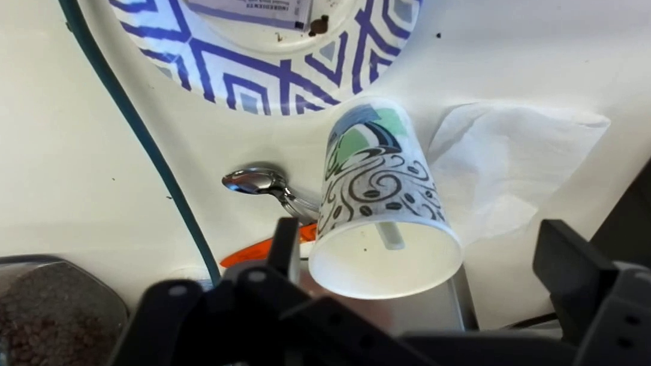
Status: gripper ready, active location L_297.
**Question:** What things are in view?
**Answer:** There is a paper cup, a spoon, a patterned plate, a white napkin, a cable, an orange object, a clear container and black gripper parts.

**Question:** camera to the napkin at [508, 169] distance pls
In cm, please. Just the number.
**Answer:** 35.3

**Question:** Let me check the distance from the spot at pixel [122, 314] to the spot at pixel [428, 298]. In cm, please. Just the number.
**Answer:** 35.6

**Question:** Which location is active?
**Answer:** L_297

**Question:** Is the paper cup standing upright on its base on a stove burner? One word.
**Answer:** No

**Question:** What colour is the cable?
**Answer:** The cable is dark green.

